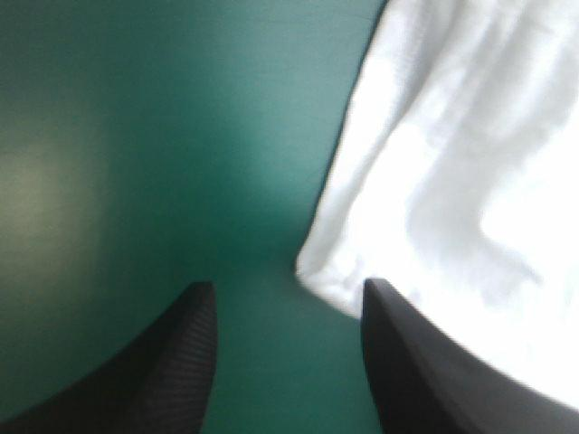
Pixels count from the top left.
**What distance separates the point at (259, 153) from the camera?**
17.2 cm.

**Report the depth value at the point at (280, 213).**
The point at (280, 213) sits about 17.5 cm away.

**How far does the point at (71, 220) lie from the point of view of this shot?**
Maybe 16.5 cm.

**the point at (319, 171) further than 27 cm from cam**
Nope

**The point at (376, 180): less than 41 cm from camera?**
Yep

